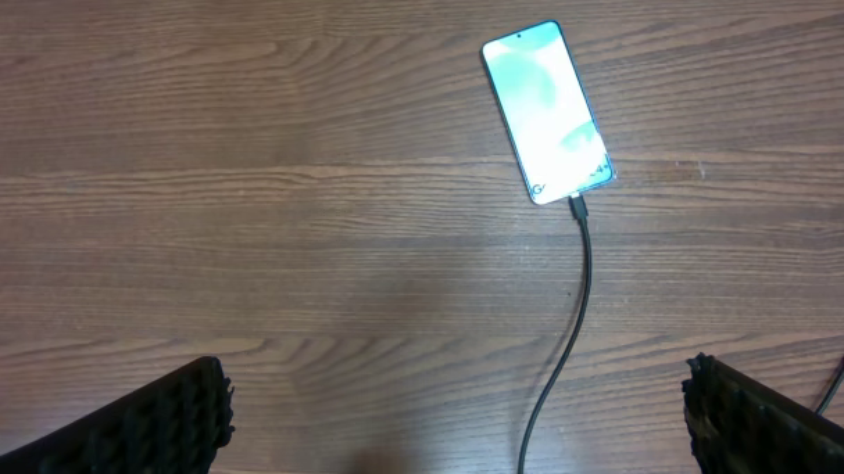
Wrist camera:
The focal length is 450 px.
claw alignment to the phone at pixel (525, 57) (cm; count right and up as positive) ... (7, 3)
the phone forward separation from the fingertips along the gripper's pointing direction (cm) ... 36
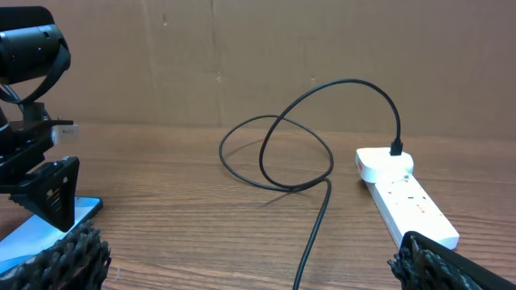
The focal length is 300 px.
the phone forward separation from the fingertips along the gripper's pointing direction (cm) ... 19
